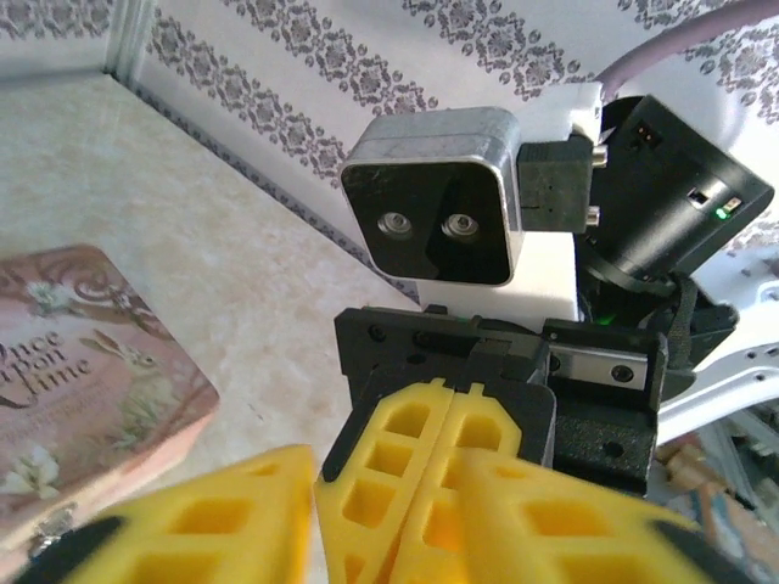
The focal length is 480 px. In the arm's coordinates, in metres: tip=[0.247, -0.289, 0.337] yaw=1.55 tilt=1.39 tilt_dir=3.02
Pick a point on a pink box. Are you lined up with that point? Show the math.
Pink box: at (85, 366)
Going straight down, the gripper lands at: (332, 520)
Offset right in the picture ≈ -0.098 m
Offset up in the picture ≈ 0.167 m
Picture right, in the arm's axes = (cos(yaw), sin(yaw)) = (cos(1.55), sin(1.55)) = (0.021, 1.000)
Picture up, in the arm's axes = (-sin(yaw), cos(yaw)) = (-1.000, 0.021)
Move = offset right * picture right + offset up * picture up = -0.098 * (0.021, 1.000) + 0.167 * (-1.000, 0.021) = (-0.169, -0.094) m
New position = tip + move = (0.247, -0.289) + (-0.169, -0.094) = (0.078, -0.383) m
Distance to move = sqrt((-0.169)^2 + (-0.094)^2) = 0.193 m
Lined up (within 0.02 m)? 0.193 >= 0.02, so no
